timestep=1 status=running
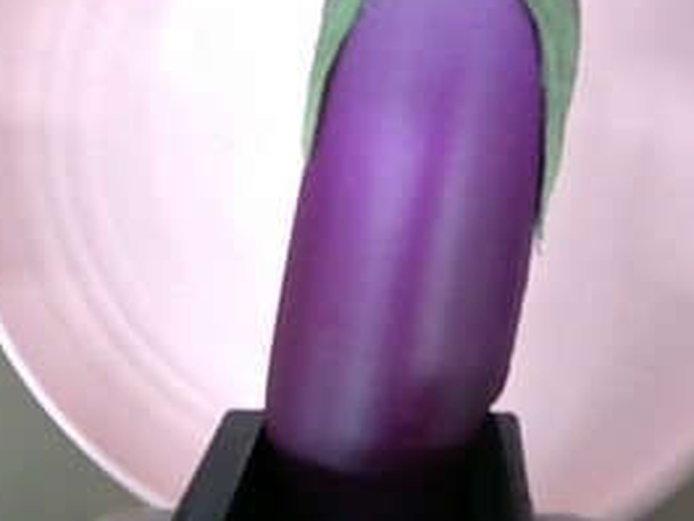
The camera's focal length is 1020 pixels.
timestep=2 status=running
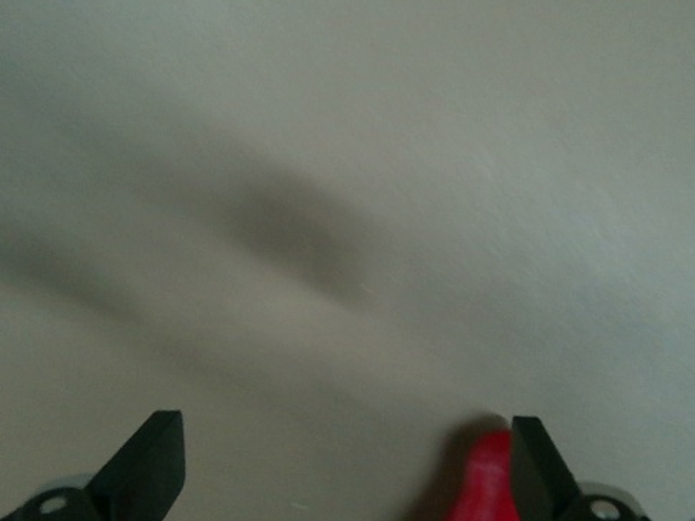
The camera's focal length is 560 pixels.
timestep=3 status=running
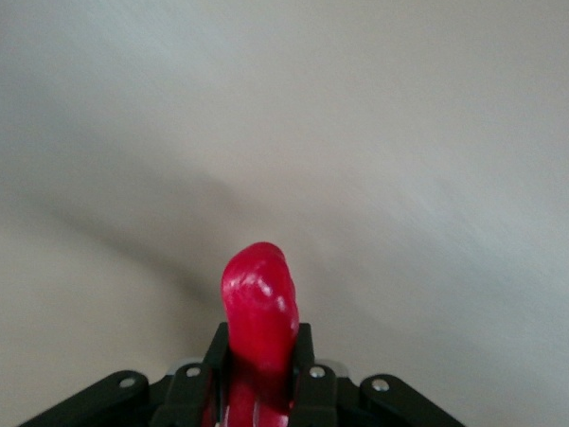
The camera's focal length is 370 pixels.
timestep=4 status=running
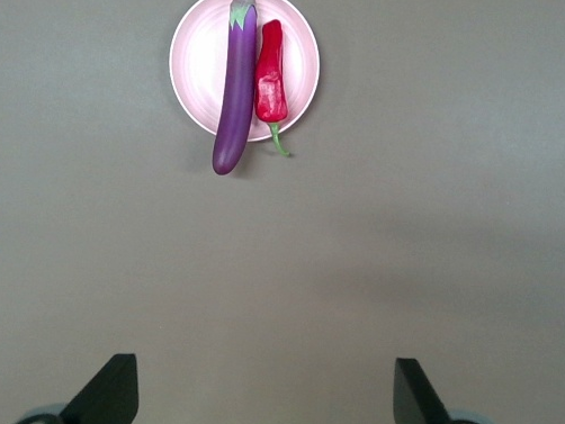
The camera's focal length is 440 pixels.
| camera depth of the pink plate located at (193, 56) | 59.6 cm |
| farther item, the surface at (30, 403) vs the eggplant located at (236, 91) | the surface at (30, 403) |
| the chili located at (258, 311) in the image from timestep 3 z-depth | 12.3 cm |
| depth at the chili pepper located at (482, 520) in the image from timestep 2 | 23.7 cm |
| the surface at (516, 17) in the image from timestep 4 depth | 59.2 cm |
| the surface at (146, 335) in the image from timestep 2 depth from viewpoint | 22.2 cm |
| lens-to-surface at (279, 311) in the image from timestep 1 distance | 14.3 cm |
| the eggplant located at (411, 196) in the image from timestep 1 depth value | 12.6 cm |
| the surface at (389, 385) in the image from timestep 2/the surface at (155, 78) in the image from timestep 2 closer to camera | the surface at (155, 78) in the image from timestep 2 |
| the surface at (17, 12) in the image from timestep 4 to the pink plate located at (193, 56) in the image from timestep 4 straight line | 24.4 cm |
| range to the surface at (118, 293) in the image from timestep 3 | 22.2 cm |
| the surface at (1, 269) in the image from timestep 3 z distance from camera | 21.7 cm |
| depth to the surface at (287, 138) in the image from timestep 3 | 20.5 cm |
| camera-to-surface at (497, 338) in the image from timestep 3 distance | 23.3 cm |
